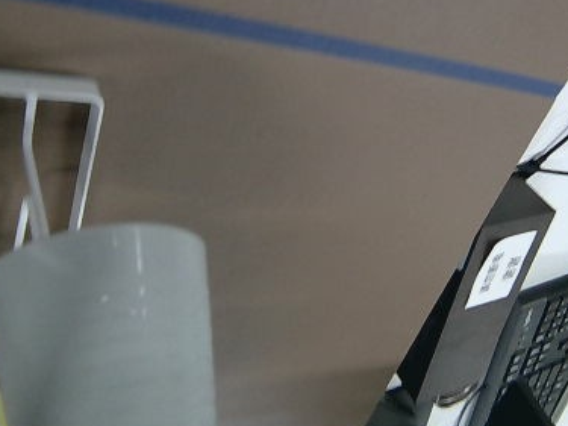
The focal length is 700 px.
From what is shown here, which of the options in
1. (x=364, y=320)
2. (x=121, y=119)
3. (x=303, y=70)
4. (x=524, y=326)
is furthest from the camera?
(x=524, y=326)

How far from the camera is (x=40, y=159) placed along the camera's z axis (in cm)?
31.2

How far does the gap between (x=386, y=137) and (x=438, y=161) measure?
0.049 metres

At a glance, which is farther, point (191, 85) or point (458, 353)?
point (458, 353)

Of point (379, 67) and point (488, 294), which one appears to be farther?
point (488, 294)

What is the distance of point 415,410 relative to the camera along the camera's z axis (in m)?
0.681

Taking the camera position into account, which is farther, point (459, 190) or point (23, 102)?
point (459, 190)

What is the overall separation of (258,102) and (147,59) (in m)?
0.061

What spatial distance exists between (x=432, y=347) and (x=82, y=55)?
1.459 feet

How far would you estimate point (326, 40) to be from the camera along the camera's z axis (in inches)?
13.31

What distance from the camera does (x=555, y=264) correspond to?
76.1 cm

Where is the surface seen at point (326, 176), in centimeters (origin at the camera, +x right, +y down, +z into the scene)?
(2.4, -2.1, 39.5)

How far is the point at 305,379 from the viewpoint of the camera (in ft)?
1.653

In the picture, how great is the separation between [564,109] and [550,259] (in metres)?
0.209

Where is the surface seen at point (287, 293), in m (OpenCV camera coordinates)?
(0.002, 0.050, 0.441)

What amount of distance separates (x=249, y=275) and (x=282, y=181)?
0.217ft

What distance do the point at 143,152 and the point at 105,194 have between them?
27 mm

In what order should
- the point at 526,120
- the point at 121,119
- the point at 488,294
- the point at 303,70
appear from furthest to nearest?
the point at 488,294 → the point at 526,120 → the point at 303,70 → the point at 121,119

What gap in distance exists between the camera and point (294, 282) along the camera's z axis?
1.436 ft

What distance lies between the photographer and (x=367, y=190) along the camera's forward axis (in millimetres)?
416

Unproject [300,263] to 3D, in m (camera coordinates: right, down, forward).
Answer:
(0.010, 0.030, 0.429)

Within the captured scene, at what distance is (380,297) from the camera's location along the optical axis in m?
0.485

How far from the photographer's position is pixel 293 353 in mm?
481
